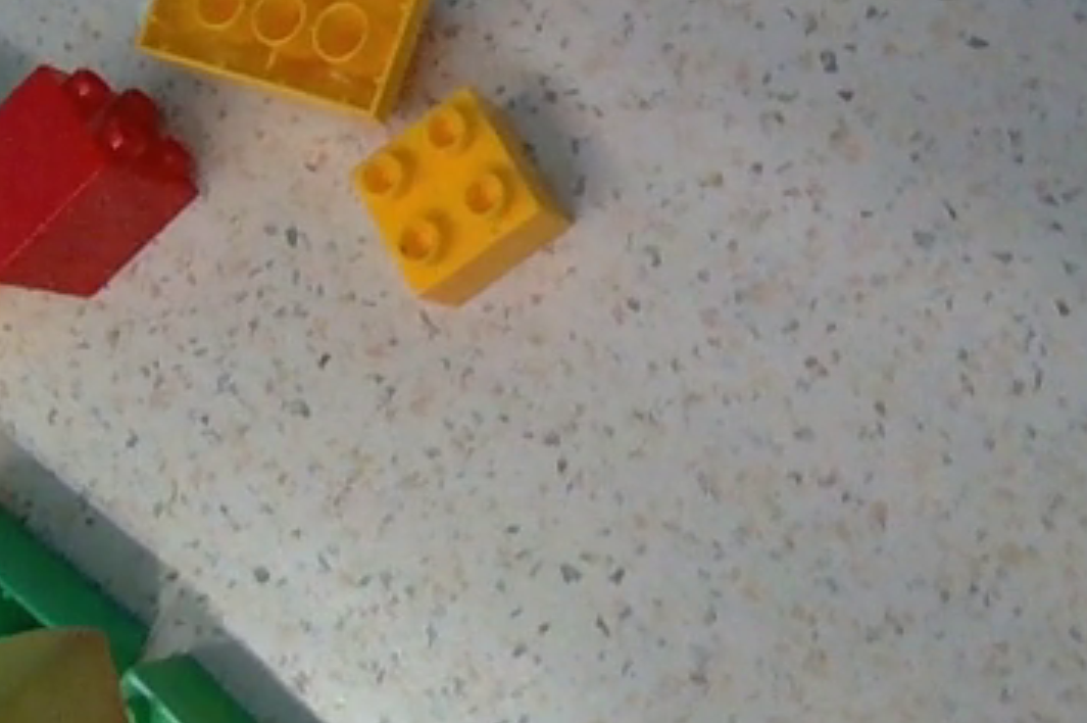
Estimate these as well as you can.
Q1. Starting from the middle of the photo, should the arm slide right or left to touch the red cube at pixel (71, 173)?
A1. Left.

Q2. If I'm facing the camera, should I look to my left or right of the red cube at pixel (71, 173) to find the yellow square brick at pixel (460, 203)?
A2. Left.

